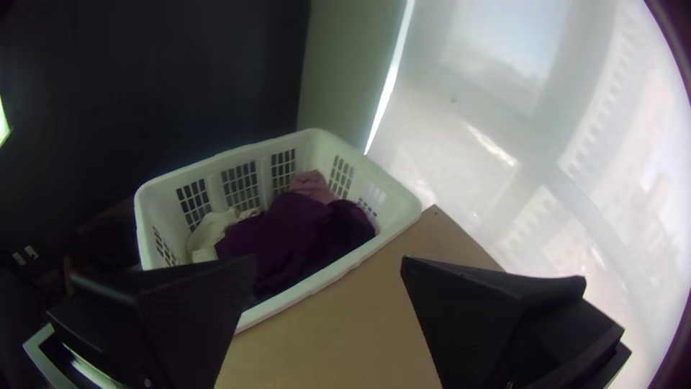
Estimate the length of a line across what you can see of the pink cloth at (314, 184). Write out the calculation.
Actual span: about 12.6 cm
Opposite edges: (293, 176), (332, 191)
Span in the image = sqrt((332 - 293)^2 + (191 - 176)^2) = 42 px
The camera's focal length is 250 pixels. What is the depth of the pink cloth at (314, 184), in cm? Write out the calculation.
Depth = focal length * actual span / span in the image = 250 * 12.6 / 42 = 75.0 cm
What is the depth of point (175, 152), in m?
1.028
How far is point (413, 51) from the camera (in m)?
0.651
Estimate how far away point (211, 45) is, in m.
0.817
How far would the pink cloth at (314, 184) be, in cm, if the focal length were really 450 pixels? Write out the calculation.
Depth = focal length * actual span / span in the image = 450 * 12.6 / 42 = 135.0 cm
